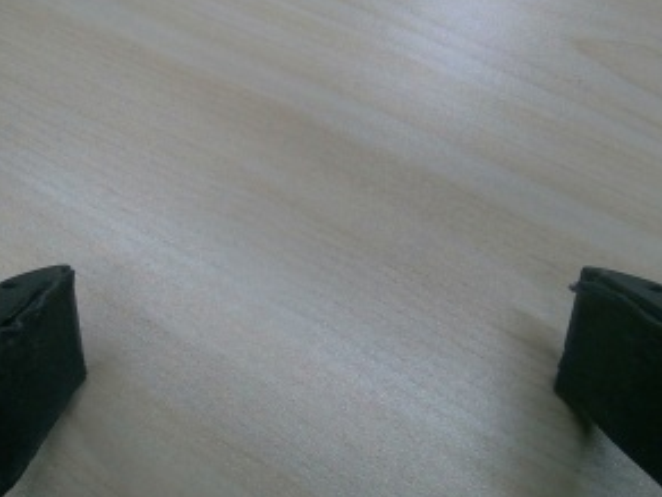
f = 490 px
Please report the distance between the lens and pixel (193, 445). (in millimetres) 91 mm
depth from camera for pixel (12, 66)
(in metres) 0.126 m
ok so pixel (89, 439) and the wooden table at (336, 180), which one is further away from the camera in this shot the wooden table at (336, 180)
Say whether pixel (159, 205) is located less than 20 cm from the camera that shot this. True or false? true
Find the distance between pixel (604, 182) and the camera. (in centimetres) 12.9 cm
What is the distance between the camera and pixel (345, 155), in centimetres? 12.4 cm
